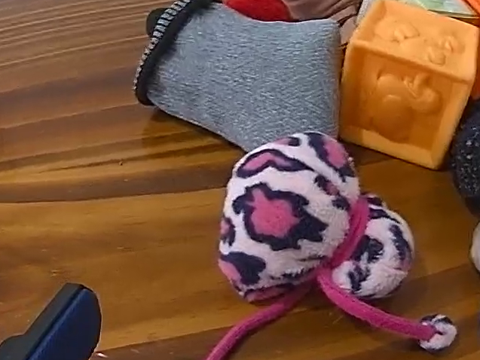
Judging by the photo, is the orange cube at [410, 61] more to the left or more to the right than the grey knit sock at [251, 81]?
right
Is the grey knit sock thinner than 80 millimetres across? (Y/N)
Y
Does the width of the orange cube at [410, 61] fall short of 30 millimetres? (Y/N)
N
